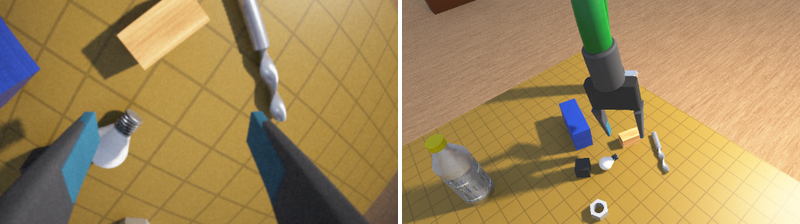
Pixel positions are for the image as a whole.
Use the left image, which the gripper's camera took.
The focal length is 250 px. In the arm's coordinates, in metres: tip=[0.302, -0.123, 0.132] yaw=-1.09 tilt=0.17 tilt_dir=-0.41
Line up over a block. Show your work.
Block: pixel (163, 27)
Going straight down, the gripper lands at: (159, 81)
Offset right in the picture ≈ 0.001 m
Offset up in the picture ≈ 0.039 m
Picture right, in the arm's axes = (cos(yaw), sin(yaw)) = (cos(-1.09), sin(-1.09)) = (0.462, -0.887)
Picture up, in the arm's axes = (-sin(yaw), cos(yaw)) = (0.887, 0.462)
Move = offset right × picture right + offset up × picture up = 0.001 × (0.462, -0.887) + 0.039 × (0.887, 0.462) = (0.035, 0.017) m
New position = tip + move = (0.302, -0.123) + (0.035, 0.017) = (0.337, -0.106) m
Distance to move = √(0.035² + 0.017²) = 0.039 m
Lined up before the move (within 0.02 m)? 0.039 ≥ 0.02, so no
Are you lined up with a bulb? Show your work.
Bulb: pixel (116, 139)
Going straight down, the gripper lands at: (159, 81)
Offset right in the picture ≈ -0.030 m
Offset up in the picture ≈ -0.031 m
Picture right, in the arm's axes = (cos(yaw), sin(yaw)) = (cos(-1.09), sin(-1.09)) = (0.462, -0.887)
Picture up, in the arm's axes = (-sin(yaw), cos(yaw)) = (0.887, 0.462)
Move = offset right × picture right + offset up × picture up = -0.030 × (0.462, -0.887) + (-0.031) × (0.887, 0.462) = (-0.041, 0.012) m
New position = tip + move = (0.302, -0.123) + (-0.041, 0.012) = (0.261, -0.111) m
Distance to move = √((-0.041)² + 0.012²) = 0.043 m
Lined up (within 0.02 m)? 0.043 ≥ 0.02, so no
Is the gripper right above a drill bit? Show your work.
Drill bit: pixel (260, 44)
Going straight down, the gripper lands at: (159, 81)
Offset right in the picture ≈ 0.068 m
Offset up in the picture ≈ 0.027 m
Picture right, in the arm's axes = (cos(yaw), sin(yaw)) = (cos(-1.09), sin(-1.09)) = (0.462, -0.887)
Picture up, in the arm's axes = (-sin(yaw), cos(yaw)) = (0.887, 0.462)
Move = offset right × picture right + offset up × picture up = 0.068 × (0.462, -0.887) + 0.027 × (0.887, 0.462) = (0.055, -0.048) m
New position = tip + move = (0.302, -0.123) + (0.055, -0.048) = (0.357, -0.171) m
Distance to move = √(0.055² + (-0.048)²) = 0.073 m
Lined up (within 0.02 m)? 0.073 ≥ 0.02, so no
